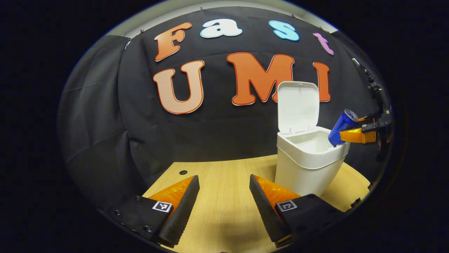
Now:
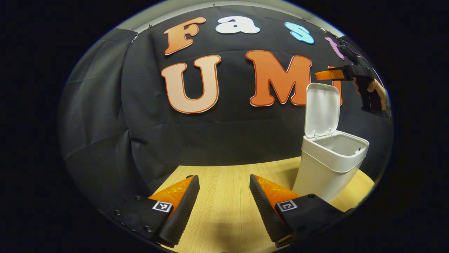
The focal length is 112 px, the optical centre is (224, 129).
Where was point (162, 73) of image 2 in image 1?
[154, 79]
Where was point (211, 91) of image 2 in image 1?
[197, 93]
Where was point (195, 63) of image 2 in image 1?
[182, 68]
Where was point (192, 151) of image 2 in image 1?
[184, 148]
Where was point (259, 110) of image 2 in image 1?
[242, 108]
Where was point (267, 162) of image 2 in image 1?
[255, 157]
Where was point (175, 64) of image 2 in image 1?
[165, 70]
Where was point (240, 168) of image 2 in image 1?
[229, 163]
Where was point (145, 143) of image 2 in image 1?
[142, 142]
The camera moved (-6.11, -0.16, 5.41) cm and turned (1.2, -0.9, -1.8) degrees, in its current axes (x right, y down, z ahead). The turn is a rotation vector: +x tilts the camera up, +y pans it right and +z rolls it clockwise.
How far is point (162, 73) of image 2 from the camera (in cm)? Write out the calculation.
In image 1: (154, 79)
Lens distortion: too large to triangulate
Depth by eye ≈ 43.7 cm
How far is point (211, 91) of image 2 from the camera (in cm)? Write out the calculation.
In image 1: (197, 93)
Lens distortion: too large to triangulate
Depth by eye ≈ 46.4 cm
